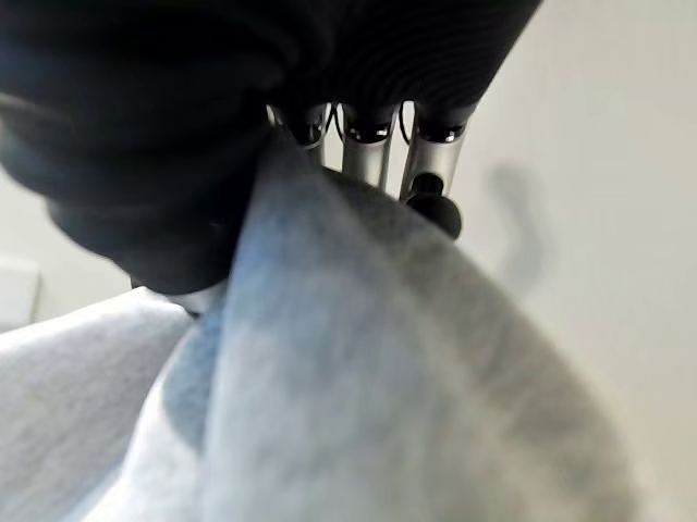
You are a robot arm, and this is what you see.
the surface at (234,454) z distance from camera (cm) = 5.7
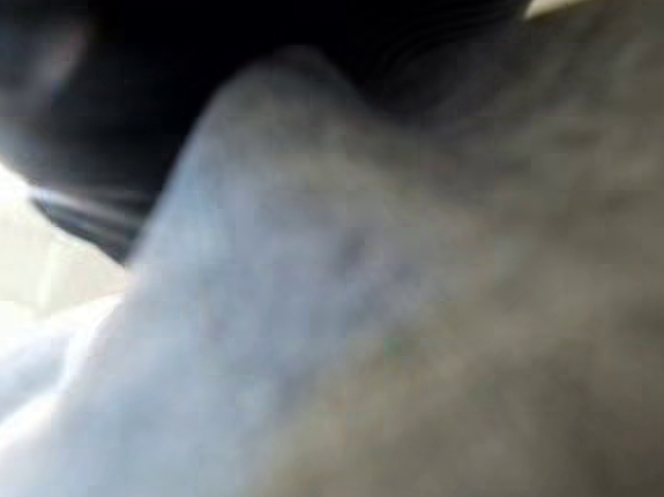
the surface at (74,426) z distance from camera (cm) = 4.4
